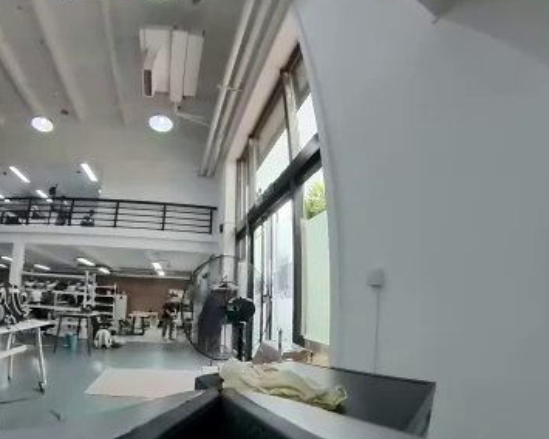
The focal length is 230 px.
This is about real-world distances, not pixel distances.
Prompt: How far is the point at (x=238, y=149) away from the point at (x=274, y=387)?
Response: 16.9 feet.

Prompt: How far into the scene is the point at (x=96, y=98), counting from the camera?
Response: 14.2 feet.

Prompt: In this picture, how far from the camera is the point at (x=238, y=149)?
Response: 17.0 feet.

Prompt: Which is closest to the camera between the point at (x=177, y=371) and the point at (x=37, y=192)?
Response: The point at (x=177, y=371).

